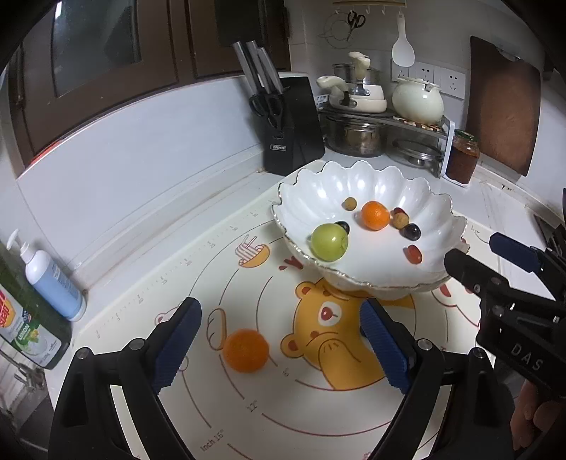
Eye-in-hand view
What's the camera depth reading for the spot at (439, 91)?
around 0.371 m

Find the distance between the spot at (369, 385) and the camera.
around 0.169 m

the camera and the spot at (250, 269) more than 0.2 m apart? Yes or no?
yes

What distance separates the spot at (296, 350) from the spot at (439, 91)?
around 0.700 m

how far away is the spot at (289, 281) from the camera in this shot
around 0.279 m

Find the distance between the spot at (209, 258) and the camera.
around 0.322 m

